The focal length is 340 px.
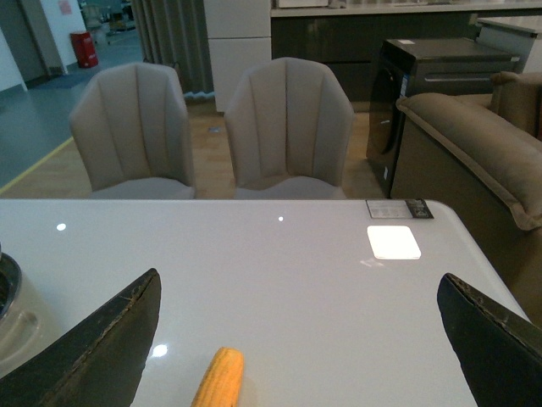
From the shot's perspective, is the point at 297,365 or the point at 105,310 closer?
the point at 105,310

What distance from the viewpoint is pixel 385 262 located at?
634mm

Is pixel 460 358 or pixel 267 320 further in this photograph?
pixel 267 320

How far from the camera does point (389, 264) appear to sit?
24.89 inches

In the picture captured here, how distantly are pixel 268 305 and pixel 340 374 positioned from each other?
0.154 meters

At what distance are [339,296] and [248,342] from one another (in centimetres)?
17.5

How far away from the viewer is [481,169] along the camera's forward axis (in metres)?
1.108

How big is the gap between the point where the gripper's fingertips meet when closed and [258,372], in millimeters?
391

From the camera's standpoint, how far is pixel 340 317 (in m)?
0.528

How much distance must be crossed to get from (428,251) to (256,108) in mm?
781

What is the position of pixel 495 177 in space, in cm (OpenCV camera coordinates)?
(70.4, -9.4, 104.9)

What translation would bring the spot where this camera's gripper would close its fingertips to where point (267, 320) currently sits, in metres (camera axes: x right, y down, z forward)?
(-0.014, 0.152, 0.420)

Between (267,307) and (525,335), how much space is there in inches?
19.48

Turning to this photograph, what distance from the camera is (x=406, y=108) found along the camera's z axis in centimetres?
169.1

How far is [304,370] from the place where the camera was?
44.6 centimetres

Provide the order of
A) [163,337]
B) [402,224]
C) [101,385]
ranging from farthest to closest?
[402,224] > [163,337] > [101,385]

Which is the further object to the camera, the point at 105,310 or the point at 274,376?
the point at 274,376

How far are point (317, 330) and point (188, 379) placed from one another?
19.5 centimetres

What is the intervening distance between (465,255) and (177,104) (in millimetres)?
974

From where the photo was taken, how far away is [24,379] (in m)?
0.060

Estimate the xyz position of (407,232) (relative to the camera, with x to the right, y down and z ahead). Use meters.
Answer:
(0.287, 0.053, 0.708)

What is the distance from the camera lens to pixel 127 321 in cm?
7.9

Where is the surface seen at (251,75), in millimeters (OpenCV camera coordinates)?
(-69, -453, 1150)

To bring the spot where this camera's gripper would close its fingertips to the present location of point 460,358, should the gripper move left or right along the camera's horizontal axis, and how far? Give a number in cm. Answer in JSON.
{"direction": "right", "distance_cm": 4.4}

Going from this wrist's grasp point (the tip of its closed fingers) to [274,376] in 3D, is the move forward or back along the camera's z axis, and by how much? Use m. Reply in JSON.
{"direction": "forward", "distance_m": 0.335}

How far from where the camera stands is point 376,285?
58.7 cm

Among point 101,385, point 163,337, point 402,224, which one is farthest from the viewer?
point 402,224
